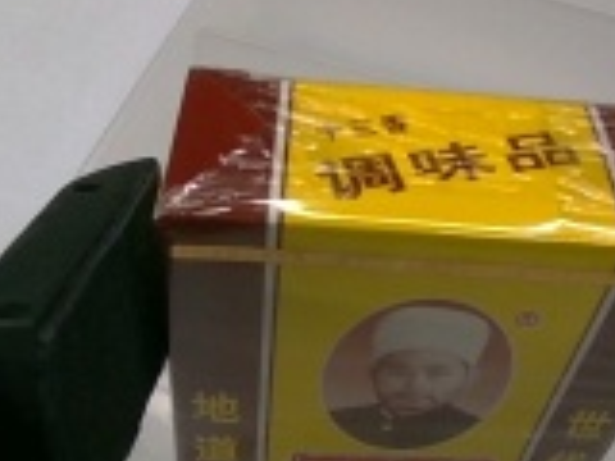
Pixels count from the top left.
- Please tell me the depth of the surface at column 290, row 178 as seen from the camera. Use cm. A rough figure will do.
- approx. 8 centimeters
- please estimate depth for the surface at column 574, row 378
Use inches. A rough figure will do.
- approx. 4 inches
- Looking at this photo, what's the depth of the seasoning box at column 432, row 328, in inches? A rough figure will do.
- approx. 3 inches
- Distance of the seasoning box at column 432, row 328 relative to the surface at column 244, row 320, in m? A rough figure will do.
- approx. 0.02 meters
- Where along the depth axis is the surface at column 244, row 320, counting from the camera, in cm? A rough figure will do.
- approx. 9 centimeters
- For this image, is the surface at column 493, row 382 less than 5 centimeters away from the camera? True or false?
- false
